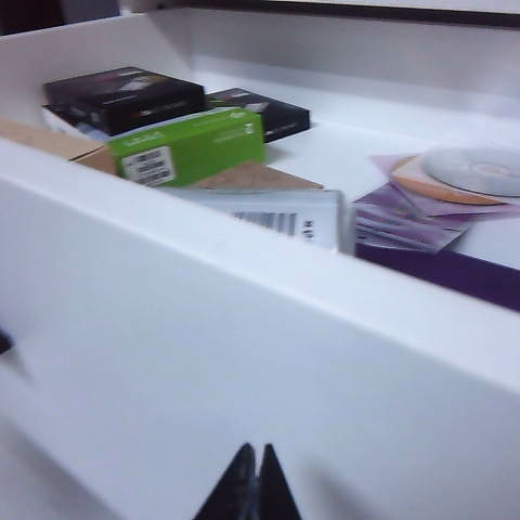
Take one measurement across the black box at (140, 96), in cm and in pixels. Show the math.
Real span: about 14.6 cm
Endpoints: (57, 113), (200, 85)
Span in pixels = sqrt((200 - 57)^2 + (113 - 85)^2) = 146 px
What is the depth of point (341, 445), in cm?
10.4
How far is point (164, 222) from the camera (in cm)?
11.9
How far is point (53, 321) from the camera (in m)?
0.174
